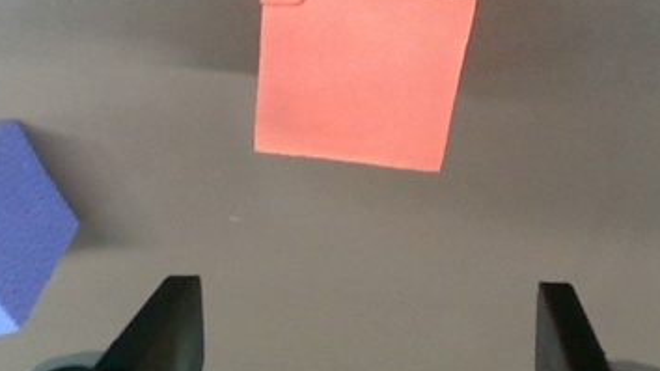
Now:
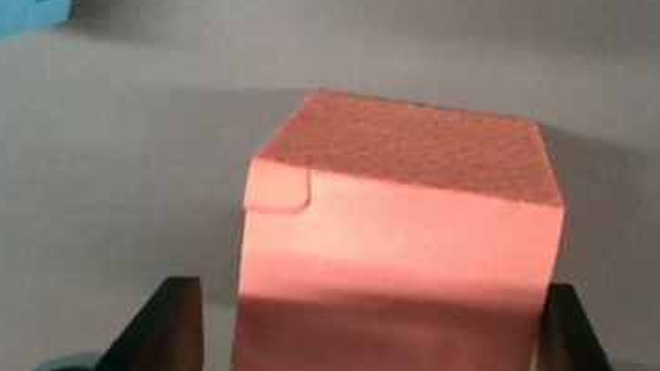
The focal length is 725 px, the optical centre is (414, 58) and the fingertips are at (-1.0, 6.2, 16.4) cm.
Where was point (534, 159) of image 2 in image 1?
out of view
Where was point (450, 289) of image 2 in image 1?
[400, 56]
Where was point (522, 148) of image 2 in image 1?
out of view
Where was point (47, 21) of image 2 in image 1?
out of view
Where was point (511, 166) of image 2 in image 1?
out of view
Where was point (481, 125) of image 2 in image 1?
out of view
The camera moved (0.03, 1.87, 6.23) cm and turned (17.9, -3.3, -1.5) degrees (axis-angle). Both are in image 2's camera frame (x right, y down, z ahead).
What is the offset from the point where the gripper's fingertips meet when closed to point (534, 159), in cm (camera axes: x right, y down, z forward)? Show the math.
In image 1: out of view, so can't triangulate
Depth by eye ≈ 16.0 cm
Right of the camera = (x − centre x) × depth / focal length = (534 − 414) × 16.0 / 725 = 2.6 cm
Down from the camera = (y − centre y) × depth / focal length = (159 − 58) × 16.0 / 725 = 2.2 cm
Offset = (right, down, depth) − fingertips = (2.6, 2.2, 16.0) − (-1.0, 6.2, 16.4) = (3.6, -4.0, -0.4) cm
If I closed now, would that point be between the fingertips? no
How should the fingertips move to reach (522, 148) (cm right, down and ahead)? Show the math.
In image 1: out of view, so can't triangulate
Depth by eye ≈ 16.7 cm
Right of the camera = (x − centre x) × depth / focal length = (522 − 414) × 16.7 / 725 = 2.5 cm
Down from the camera = (y − centre y) × depth / focal length = (148 − 58) × 16.7 / 725 = 2.1 cm
Offset = (right, down, depth) − fingertips = (2.5, 2.1, 16.7) − (-1.0, 6.2, 16.4) = (3.5, -4.1, 0.3) cm
If I closed now, would that point be between the fingertips? no
